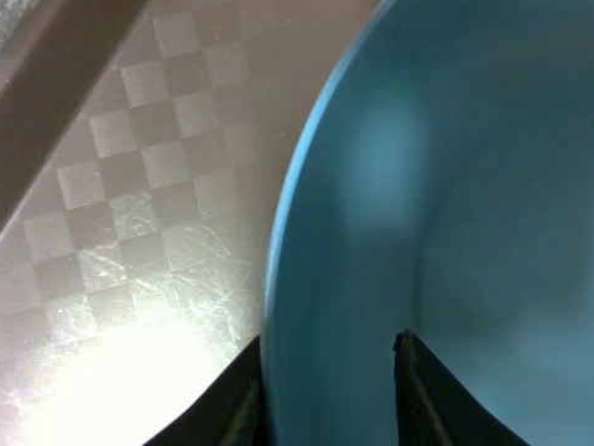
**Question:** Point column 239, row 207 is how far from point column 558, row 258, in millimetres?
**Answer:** approx 96 millimetres

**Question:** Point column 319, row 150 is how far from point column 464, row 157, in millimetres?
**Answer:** approx 44 millimetres

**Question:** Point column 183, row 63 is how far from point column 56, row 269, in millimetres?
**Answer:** approx 73 millimetres

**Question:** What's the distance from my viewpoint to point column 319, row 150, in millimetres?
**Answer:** It's roughly 91 millimetres from the lens.

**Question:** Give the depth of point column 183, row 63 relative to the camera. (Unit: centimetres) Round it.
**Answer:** About 13 centimetres from the camera.

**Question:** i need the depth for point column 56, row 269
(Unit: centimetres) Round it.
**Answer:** It's 12 centimetres away.

